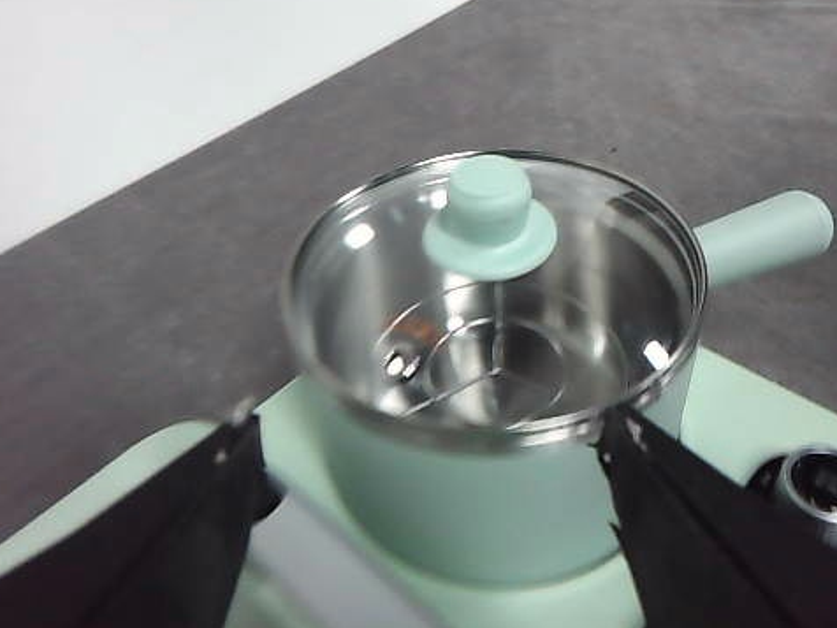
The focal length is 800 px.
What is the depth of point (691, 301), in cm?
28.8
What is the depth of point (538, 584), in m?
0.299
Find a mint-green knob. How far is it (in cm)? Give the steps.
Pixel: (494, 233)
Opposite edges: (470, 277), (522, 169)
Size in the image = √((522 - 470)² + (277 - 169)²) = 120 px
True size ≈ 4.2 cm
Depth = focal length × true size / size in the image = 800 × 4.2 / 120 = 28.0 cm
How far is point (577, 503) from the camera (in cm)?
27.2
